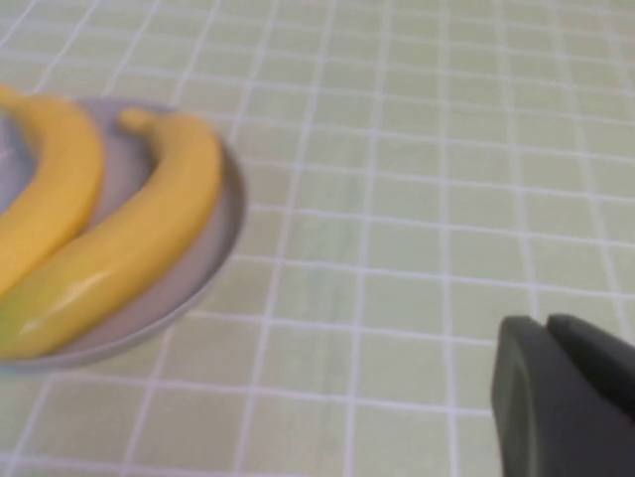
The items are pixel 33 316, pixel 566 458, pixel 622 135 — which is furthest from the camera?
pixel 622 135

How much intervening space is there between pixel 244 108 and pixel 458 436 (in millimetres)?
272

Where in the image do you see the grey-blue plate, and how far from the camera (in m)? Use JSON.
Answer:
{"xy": [216, 243], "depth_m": 0.356}

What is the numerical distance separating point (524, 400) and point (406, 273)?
0.253m

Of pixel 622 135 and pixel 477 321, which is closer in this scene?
pixel 477 321

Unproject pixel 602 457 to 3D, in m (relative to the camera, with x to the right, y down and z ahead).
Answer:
(0.033, 0.023, 0.069)

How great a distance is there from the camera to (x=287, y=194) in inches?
15.20

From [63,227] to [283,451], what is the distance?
15.7 cm

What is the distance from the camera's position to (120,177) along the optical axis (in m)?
0.385

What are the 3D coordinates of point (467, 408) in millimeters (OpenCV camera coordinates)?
(75, 77, 298)

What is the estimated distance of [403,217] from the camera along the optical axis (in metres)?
0.379

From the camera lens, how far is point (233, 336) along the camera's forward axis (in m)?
0.317

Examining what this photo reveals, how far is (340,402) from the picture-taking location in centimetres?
29.6

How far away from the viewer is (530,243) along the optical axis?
37.0 centimetres

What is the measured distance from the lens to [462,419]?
0.963 feet

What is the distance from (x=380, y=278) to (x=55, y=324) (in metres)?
0.172

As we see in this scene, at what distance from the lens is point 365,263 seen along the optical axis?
35.3 centimetres

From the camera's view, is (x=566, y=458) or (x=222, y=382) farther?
(x=222, y=382)
